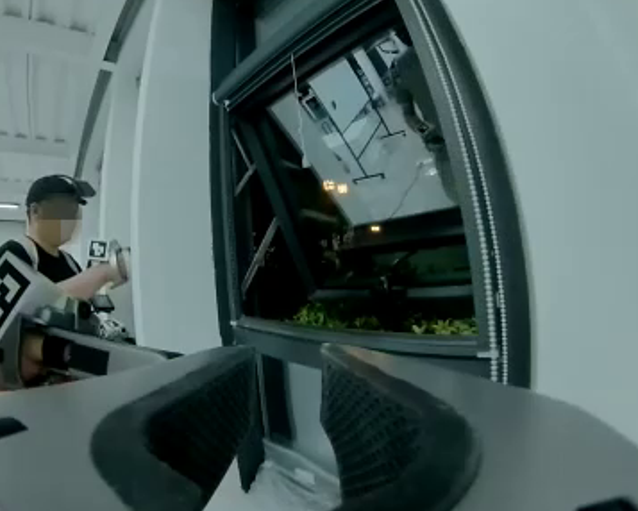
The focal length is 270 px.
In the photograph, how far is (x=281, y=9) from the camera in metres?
0.934

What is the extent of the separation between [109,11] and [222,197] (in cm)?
142.7

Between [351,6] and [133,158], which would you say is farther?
[133,158]

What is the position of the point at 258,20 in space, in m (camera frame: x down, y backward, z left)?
(-1.166, -1.021, 0.278)

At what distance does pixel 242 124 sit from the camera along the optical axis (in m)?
0.883

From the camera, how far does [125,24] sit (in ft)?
3.451

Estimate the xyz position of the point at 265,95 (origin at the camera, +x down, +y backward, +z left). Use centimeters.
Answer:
(-52.4, -77.8, 16.9)

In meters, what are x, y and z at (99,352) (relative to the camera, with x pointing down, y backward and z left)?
(0.080, -0.164, 0.163)

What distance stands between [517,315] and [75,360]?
49.5cm

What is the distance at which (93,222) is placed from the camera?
2.444 meters

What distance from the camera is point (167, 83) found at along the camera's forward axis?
69.1 cm

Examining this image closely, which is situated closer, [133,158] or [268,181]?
[133,158]

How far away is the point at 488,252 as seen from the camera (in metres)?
0.389

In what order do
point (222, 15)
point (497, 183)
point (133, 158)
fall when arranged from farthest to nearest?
point (222, 15) → point (133, 158) → point (497, 183)

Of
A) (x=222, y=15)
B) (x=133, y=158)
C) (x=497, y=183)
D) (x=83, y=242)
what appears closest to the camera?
(x=497, y=183)

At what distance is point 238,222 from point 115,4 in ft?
4.858

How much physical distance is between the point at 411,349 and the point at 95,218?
338.7 cm

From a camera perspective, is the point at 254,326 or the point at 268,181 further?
the point at 268,181

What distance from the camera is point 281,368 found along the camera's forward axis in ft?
3.211

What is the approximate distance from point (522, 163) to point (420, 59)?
0.878 ft

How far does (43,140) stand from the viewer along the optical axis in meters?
2.066

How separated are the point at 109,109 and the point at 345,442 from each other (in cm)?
206.1

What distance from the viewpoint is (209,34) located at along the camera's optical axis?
2.707 ft
